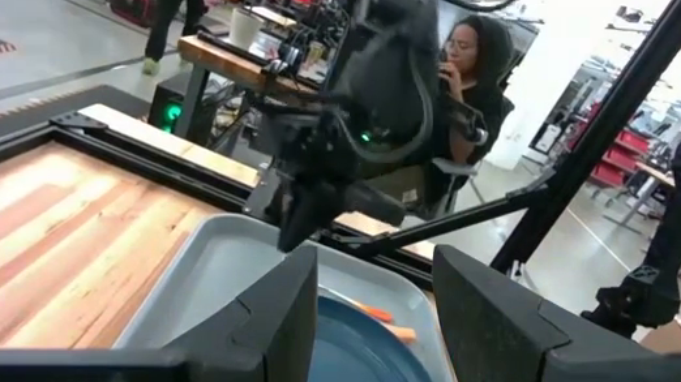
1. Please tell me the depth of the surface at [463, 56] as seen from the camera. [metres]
Roughly 1.759 metres.
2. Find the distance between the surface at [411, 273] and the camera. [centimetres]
That's 69.8 centimetres.
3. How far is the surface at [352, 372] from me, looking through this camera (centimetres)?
I'd say 46.7 centimetres.
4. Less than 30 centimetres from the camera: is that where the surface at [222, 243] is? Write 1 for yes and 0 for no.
0
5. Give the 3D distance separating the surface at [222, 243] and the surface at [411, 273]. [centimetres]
It comes to 30.9 centimetres.
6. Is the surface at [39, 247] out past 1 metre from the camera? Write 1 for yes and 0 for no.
0
